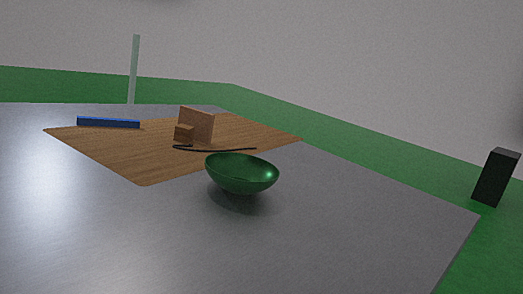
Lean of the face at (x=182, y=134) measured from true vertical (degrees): 0
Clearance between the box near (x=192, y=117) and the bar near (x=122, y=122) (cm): 9.2
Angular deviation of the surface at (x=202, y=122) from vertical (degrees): 0
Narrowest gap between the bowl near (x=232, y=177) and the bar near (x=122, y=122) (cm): 29.5
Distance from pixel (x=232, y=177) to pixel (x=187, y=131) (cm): 21.1
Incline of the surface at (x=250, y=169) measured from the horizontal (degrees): 46
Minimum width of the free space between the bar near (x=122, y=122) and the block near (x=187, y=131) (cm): 10.3
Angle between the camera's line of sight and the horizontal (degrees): 17
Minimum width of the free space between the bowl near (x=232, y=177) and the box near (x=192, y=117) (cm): 16.8
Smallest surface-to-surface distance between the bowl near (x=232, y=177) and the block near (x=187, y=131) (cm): 16.9
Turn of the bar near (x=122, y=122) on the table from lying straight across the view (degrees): 29
